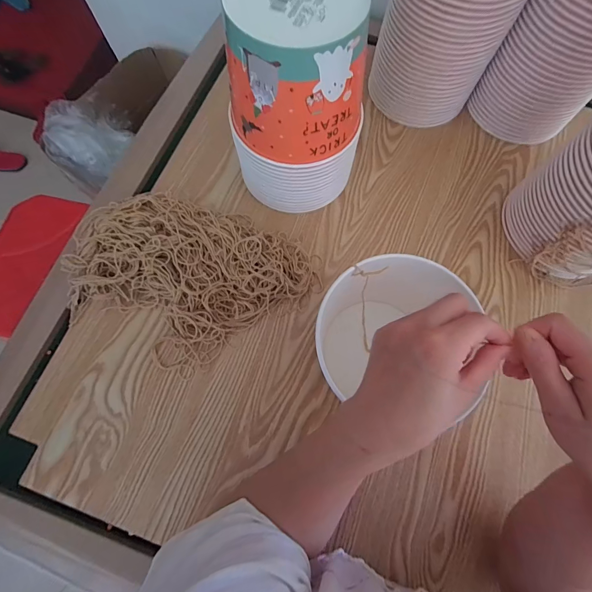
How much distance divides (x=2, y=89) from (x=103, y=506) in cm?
196.5

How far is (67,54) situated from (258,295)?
216.9 cm

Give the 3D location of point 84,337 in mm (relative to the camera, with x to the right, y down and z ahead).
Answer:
(-267, 50, 444)

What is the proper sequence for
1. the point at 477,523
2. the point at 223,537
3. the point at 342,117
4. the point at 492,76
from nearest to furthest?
the point at 223,537 < the point at 342,117 < the point at 477,523 < the point at 492,76

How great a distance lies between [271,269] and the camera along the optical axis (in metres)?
0.436

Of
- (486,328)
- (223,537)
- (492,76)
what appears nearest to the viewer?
(486,328)

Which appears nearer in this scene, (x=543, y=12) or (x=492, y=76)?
(x=543, y=12)

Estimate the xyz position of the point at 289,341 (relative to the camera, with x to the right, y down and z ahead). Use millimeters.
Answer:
(-8, 57, 444)

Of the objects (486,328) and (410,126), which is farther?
(410,126)

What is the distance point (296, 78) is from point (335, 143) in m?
0.098

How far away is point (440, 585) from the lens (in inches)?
15.03

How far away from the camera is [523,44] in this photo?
41.2cm

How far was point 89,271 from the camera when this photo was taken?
0.424 metres

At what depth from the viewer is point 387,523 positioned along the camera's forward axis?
1.302ft

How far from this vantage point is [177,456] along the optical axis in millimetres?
413

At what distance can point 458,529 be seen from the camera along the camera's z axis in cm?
39.2

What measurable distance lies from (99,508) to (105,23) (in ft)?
3.408

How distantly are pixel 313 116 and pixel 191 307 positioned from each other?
261 mm

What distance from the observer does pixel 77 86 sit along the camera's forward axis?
147.0cm

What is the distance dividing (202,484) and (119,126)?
0.850 m

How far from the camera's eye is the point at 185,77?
21.91 inches

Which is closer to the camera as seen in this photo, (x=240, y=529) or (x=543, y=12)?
(x=240, y=529)

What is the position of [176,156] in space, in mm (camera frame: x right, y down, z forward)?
(-183, -217, 517)
